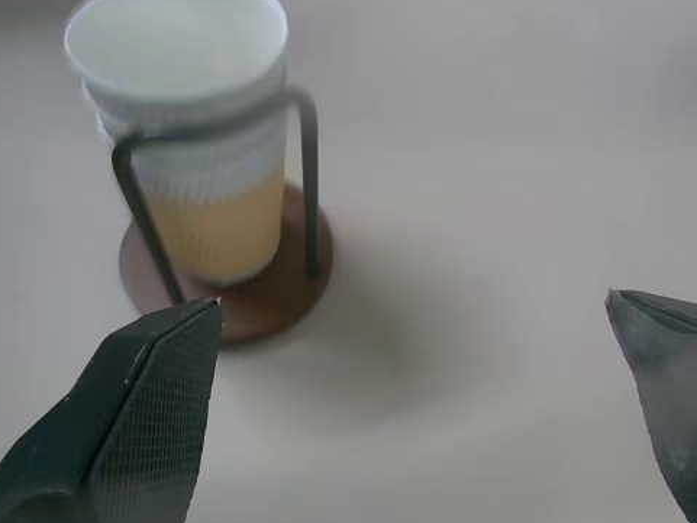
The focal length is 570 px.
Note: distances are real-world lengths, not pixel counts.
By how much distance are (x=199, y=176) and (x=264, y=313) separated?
0.082 metres

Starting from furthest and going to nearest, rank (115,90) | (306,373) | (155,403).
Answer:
1. (306,373)
2. (115,90)
3. (155,403)

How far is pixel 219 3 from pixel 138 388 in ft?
0.575

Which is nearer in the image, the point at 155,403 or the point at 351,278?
the point at 155,403

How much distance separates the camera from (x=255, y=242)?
0.857ft

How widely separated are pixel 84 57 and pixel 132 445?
0.524ft

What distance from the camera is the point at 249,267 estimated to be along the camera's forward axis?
0.274m

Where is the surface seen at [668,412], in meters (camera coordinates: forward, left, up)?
(0.081, -0.047, -0.022)

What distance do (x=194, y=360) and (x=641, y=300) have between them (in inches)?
2.80

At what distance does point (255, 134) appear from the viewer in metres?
0.206

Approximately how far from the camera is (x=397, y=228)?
0.303 metres

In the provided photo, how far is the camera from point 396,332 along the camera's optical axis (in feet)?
0.886

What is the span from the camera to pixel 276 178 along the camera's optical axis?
0.240m

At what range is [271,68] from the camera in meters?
0.193

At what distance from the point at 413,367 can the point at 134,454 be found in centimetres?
20.3

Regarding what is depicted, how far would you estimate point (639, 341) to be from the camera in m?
0.089

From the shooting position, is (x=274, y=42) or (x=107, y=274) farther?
(x=107, y=274)

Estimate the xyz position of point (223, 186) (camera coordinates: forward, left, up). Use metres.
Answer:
(0.220, 0.047, 0.029)

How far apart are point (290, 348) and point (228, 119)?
11.3cm

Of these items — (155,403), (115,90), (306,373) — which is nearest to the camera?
(155,403)

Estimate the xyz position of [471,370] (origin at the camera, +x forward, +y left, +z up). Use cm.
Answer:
(25.9, -5.6, -4.9)

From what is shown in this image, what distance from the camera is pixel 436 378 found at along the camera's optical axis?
257 mm

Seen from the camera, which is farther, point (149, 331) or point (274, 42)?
point (274, 42)
